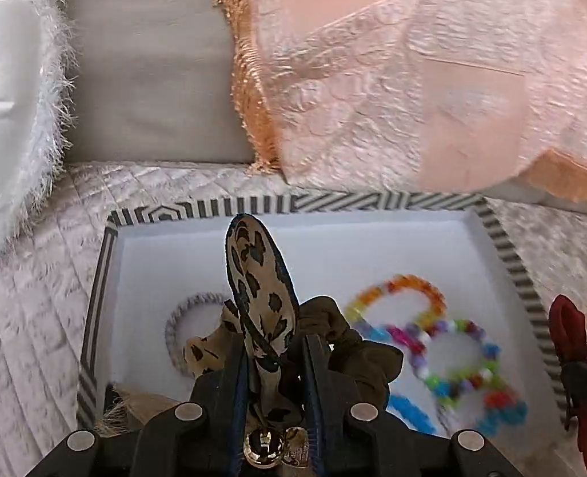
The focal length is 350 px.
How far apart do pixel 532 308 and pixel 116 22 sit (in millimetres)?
446

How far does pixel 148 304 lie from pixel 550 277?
1.234ft

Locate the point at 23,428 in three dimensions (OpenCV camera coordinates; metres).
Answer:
(-0.190, 0.131, 0.167)

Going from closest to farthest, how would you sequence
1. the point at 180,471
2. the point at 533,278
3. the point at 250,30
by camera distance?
the point at 180,471 < the point at 250,30 < the point at 533,278

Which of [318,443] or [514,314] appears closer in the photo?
[318,443]

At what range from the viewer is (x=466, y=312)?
0.837 ft

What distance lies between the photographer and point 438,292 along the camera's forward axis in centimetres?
26.5

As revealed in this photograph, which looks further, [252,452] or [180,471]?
[252,452]

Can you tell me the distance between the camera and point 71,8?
238 mm

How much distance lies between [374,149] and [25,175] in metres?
0.311

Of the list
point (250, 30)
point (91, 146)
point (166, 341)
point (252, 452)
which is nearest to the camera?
point (252, 452)

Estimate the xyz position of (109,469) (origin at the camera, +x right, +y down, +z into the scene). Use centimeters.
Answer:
(-3.9, 4.9, 5.6)

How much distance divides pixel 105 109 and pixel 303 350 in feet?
1.169

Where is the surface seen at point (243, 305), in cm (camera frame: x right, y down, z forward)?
(-1.5, 2.0, 10.5)

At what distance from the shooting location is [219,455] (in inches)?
2.46

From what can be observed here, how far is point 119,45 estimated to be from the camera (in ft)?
0.916

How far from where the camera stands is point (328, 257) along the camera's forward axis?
10.93 inches

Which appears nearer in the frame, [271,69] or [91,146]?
[271,69]

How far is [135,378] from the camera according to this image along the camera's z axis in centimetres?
20.1

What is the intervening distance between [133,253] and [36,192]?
0.329ft

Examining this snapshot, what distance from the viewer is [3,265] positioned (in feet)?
0.818

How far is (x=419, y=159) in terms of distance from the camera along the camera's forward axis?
316 mm

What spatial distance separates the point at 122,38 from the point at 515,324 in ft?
1.447
